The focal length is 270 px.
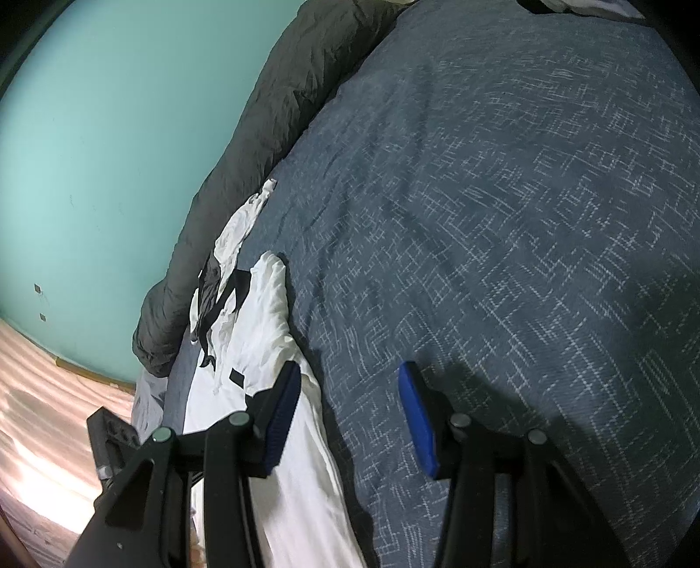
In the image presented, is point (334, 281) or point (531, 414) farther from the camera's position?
point (334, 281)

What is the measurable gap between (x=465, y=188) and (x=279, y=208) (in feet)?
1.48

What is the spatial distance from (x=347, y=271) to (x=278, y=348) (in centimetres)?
9.1

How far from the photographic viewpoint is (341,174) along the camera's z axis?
0.33 m

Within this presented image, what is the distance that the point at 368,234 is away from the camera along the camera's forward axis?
23.5 centimetres

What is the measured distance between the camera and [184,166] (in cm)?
87.4

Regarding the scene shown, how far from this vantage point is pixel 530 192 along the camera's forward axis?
11.9 centimetres

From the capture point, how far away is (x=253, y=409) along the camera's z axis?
86mm

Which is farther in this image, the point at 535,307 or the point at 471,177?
the point at 471,177

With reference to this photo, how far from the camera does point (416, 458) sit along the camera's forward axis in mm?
123

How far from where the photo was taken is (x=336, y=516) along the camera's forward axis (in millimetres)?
129

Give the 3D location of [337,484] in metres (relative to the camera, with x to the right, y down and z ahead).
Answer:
(-0.010, 0.120, 0.145)

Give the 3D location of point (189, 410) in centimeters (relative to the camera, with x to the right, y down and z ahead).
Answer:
(-36.7, 25.1, 49.2)

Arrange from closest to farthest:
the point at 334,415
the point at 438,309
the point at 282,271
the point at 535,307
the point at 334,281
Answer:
the point at 535,307
the point at 438,309
the point at 334,415
the point at 334,281
the point at 282,271

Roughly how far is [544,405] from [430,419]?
52mm

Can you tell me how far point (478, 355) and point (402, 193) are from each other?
0.502 feet

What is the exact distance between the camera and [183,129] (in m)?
0.77

